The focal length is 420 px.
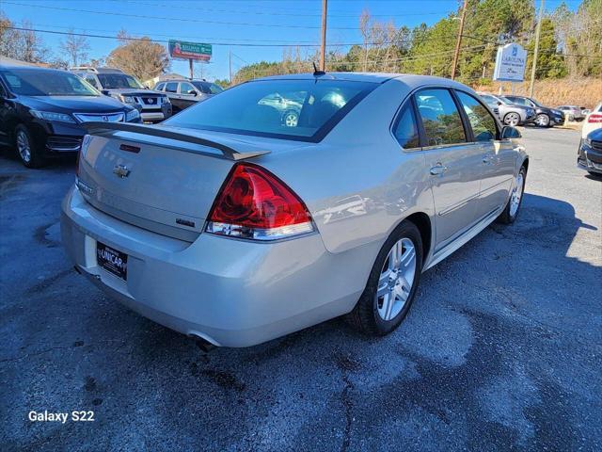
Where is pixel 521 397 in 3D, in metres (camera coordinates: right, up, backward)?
(1.09, -0.85, -2.08)

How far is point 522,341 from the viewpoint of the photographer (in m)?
2.57

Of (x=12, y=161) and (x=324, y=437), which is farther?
(x=12, y=161)

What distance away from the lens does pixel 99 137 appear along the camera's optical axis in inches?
91.7

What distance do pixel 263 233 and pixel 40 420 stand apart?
1299 mm

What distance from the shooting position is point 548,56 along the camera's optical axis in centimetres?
5197

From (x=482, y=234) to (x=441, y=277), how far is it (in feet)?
4.50

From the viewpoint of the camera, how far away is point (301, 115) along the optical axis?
8.27 feet

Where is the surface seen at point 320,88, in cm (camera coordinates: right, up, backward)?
(12, 89, -273)

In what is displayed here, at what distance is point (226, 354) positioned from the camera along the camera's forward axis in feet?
7.66

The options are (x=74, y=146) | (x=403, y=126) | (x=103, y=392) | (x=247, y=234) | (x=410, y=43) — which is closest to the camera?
(x=247, y=234)

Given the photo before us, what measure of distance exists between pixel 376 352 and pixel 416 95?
1.63 meters

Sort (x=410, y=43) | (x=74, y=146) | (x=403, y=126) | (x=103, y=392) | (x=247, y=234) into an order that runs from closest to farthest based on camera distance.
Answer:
(x=247, y=234) → (x=103, y=392) → (x=403, y=126) → (x=74, y=146) → (x=410, y=43)

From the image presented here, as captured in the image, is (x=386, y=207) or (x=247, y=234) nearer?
(x=247, y=234)

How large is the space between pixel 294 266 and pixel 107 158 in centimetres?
118

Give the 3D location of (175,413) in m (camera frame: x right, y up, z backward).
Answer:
(-0.57, -0.85, -1.91)

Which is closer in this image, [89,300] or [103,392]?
[103,392]

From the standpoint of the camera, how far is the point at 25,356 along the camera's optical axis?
2266mm

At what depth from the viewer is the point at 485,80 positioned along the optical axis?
184 ft

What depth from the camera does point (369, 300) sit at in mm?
2283

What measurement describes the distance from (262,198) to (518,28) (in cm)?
7300

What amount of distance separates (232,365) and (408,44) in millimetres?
79080

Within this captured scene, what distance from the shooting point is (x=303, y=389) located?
2.09 meters
